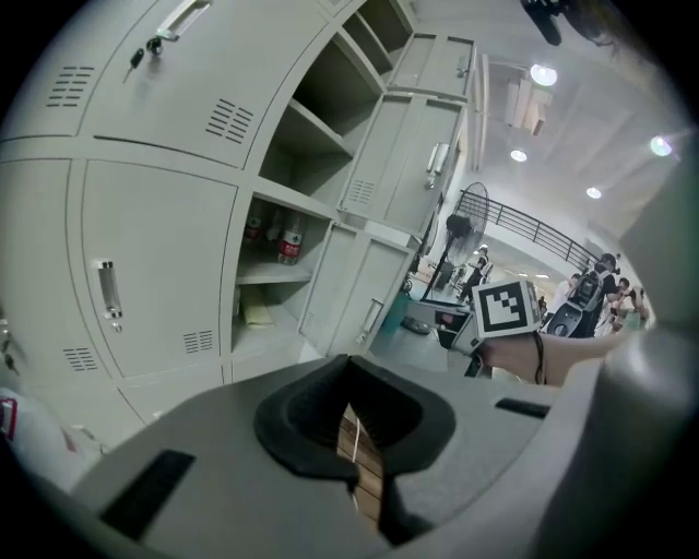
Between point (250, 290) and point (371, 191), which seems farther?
point (250, 290)

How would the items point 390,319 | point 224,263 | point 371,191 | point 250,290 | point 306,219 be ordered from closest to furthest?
point 224,263 < point 371,191 < point 306,219 < point 250,290 < point 390,319

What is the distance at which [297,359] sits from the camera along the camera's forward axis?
65.0 cm

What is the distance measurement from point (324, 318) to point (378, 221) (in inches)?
13.51

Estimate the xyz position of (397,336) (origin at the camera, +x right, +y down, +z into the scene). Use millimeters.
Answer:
(400, 491, 1263)

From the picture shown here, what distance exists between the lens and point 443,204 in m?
4.60

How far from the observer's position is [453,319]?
0.656 ft

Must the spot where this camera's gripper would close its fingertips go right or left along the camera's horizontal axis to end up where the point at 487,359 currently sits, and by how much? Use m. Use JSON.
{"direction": "right", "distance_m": 0.178}

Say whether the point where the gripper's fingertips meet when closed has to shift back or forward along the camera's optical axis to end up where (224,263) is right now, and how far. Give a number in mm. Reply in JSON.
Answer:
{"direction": "forward", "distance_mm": 177}

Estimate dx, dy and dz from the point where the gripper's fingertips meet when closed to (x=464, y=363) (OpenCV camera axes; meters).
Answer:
(0.153, 0.066, 0.074)

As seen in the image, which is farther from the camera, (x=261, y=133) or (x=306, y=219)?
(x=306, y=219)

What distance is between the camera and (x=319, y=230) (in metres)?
0.56

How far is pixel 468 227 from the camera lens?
1.23m

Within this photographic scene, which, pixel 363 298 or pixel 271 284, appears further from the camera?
pixel 271 284

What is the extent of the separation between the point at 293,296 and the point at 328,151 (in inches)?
22.24

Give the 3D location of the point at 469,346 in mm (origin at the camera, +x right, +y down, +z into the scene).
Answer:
(150, 87, 168)

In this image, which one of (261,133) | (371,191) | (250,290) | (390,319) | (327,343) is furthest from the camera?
(390,319)

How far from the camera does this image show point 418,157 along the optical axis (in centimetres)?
36.1

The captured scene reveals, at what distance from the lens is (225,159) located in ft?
0.67

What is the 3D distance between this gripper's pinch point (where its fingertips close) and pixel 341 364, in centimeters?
2.0

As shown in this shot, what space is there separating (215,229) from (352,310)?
38.3 centimetres

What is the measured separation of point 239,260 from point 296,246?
0.659ft

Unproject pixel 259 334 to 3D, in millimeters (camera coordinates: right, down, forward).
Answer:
(-295, 196, 498)

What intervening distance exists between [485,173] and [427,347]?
6575 mm

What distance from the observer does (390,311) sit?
4.282ft

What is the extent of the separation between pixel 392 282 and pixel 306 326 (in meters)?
0.36

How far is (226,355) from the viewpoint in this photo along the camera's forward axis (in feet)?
1.21
